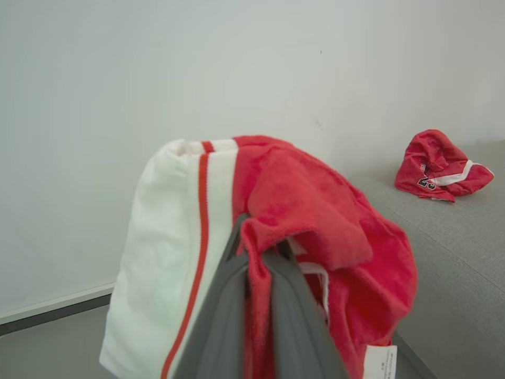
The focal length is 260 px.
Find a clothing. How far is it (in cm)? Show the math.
Position in the image: (438, 175)
Edges: (406, 149), (463, 195)
Size in the image = sqrt((463 - 406)^2 + (195 - 149)^2) = 73 px
True size: about 14.4 cm
Distance from the camera = focal length * true size / size in the image = 260 * 14.4 / 73 = 51.3 cm
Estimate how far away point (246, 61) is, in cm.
53.1
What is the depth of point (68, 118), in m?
0.46
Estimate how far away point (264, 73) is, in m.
0.56
